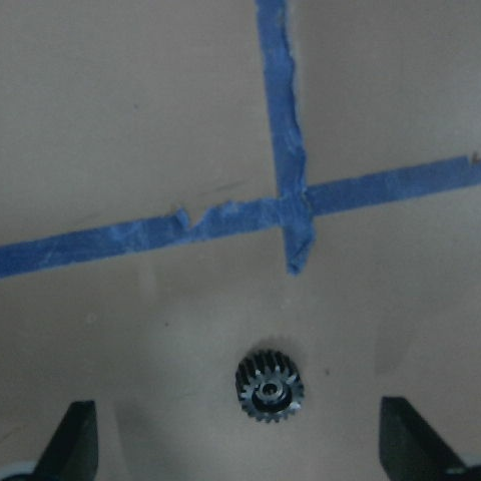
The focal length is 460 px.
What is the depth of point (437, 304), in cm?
15.8
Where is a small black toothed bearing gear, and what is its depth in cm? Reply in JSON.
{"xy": [269, 381], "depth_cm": 15.4}
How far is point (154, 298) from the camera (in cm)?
15.1
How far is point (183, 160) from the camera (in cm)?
13.8
